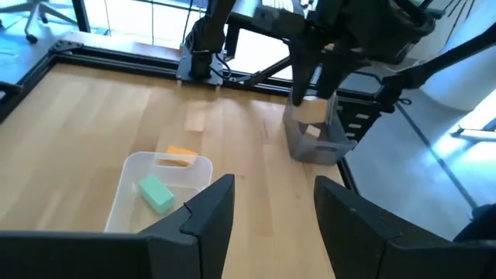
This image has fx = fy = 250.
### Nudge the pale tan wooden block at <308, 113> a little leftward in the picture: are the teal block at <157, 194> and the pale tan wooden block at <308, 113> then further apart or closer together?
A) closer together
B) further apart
A

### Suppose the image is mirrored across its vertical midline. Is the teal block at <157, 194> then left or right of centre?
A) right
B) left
A

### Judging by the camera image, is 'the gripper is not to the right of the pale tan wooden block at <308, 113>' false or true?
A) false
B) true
B

